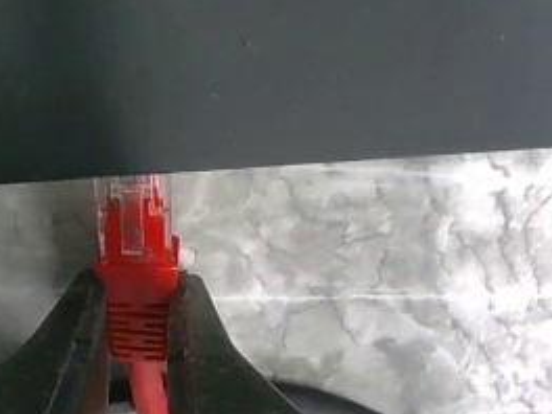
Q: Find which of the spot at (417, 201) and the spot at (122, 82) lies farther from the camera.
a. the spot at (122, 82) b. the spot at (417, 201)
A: b.
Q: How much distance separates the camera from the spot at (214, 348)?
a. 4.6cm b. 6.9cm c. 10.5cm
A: c.
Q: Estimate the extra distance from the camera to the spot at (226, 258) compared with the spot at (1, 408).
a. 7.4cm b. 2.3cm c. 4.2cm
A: a.
